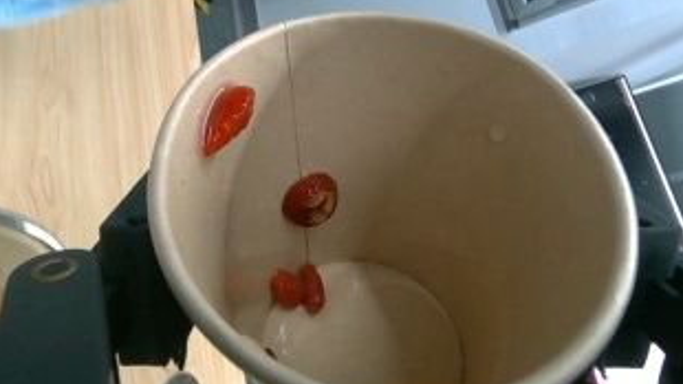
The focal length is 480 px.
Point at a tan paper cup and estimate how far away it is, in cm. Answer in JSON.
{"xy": [472, 250], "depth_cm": 10.9}
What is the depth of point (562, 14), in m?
1.310
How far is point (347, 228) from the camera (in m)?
0.134
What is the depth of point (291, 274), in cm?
12.7
